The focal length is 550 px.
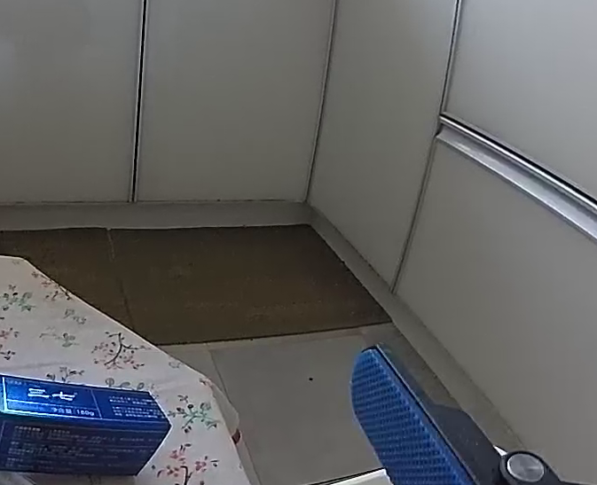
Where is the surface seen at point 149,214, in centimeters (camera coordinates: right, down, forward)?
(-31.7, -6.0, 113.8)

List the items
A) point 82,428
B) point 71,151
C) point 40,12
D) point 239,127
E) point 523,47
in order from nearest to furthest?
point 82,428
point 523,47
point 40,12
point 71,151
point 239,127

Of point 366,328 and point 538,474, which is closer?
point 538,474

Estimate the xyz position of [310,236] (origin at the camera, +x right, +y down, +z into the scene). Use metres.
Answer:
(0.030, -0.014, 1.299)

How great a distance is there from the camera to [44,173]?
99.1 centimetres

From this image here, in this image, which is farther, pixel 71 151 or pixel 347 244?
pixel 347 244

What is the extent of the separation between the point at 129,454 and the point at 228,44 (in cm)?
87.6

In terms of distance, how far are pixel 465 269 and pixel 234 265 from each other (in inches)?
19.56

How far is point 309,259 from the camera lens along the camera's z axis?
1.20m

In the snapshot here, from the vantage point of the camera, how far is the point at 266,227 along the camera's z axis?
129.1cm

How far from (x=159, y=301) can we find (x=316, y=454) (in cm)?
41.4

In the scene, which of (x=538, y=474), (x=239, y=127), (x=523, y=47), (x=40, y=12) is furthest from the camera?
(x=239, y=127)

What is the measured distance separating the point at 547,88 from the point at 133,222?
859mm

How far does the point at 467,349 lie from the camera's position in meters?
0.80

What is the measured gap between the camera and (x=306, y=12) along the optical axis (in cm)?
105.5

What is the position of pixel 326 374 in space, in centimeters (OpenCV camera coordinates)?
(5.3, 21.4, 88.4)

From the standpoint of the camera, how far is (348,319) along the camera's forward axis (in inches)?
40.78

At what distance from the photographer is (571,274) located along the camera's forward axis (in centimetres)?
61.9

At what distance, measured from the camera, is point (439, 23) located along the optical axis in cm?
80.5

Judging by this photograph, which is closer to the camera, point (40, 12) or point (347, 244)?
point (40, 12)

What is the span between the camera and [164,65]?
3.238ft

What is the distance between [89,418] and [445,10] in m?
0.77

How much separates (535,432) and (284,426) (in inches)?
14.16
